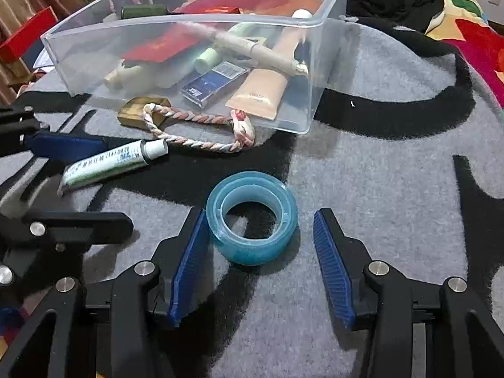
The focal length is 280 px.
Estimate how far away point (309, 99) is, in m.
0.143
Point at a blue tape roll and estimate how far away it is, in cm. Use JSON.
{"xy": [242, 187], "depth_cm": 12.2}
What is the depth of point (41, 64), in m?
0.714
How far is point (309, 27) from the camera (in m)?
0.109
